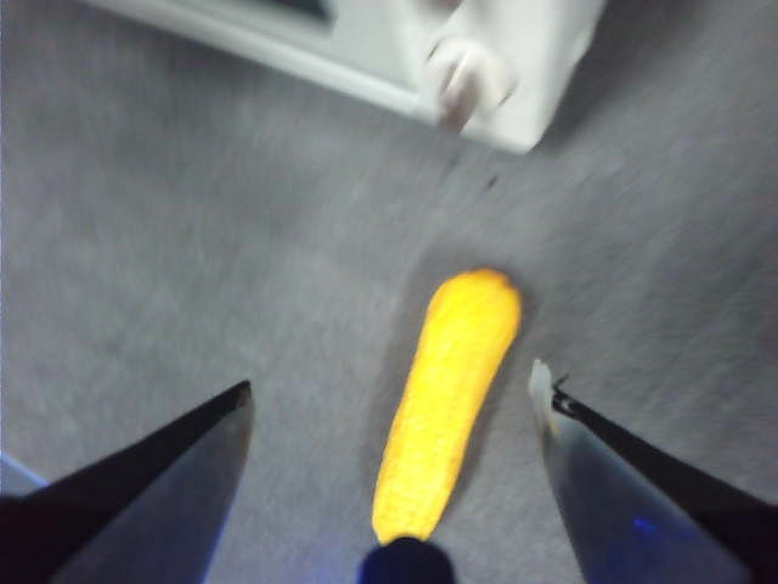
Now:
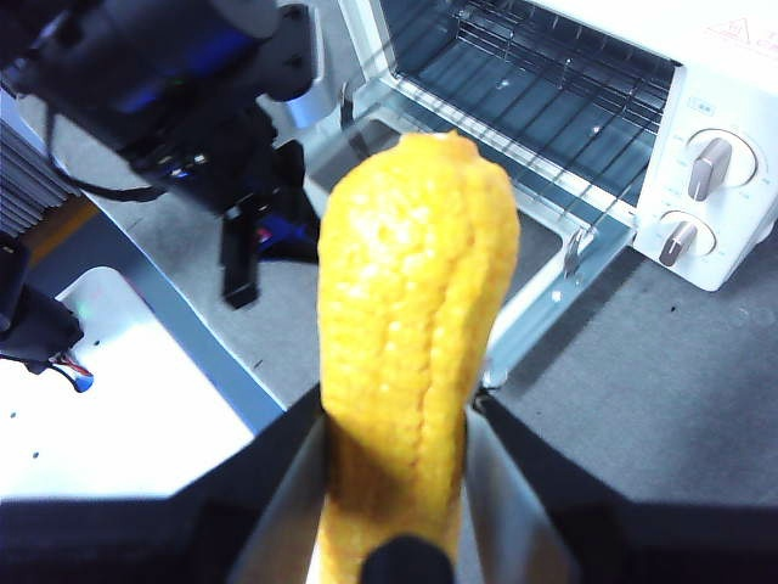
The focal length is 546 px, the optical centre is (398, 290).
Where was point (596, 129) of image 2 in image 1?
out of view
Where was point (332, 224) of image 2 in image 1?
moved
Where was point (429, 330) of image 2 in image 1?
moved
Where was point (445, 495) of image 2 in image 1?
moved
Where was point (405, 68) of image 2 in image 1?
out of view
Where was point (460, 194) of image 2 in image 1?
moved
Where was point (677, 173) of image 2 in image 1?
out of view
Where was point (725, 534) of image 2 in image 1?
on the gripper
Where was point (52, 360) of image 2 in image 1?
out of view
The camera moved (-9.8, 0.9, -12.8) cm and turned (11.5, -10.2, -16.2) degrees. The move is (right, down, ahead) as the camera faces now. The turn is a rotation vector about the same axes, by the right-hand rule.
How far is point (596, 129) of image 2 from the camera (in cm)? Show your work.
Same point in image 1: out of view, so can't triangulate
Depth ~ 48.4 cm
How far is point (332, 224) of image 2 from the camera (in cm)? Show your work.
Same point in image 1: it moved, so can't triangulate
Depth ~ 9.9 cm
